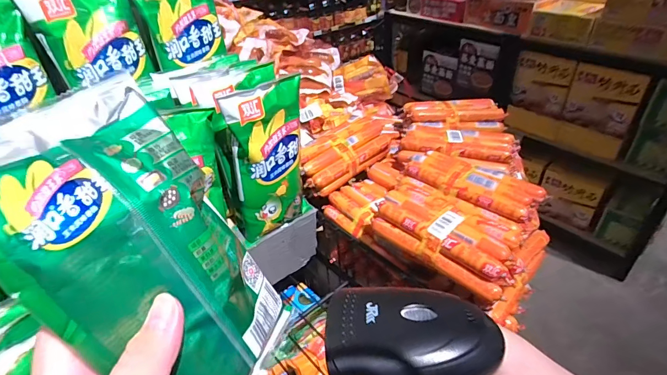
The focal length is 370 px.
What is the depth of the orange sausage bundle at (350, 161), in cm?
57.8
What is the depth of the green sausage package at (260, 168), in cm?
45.7
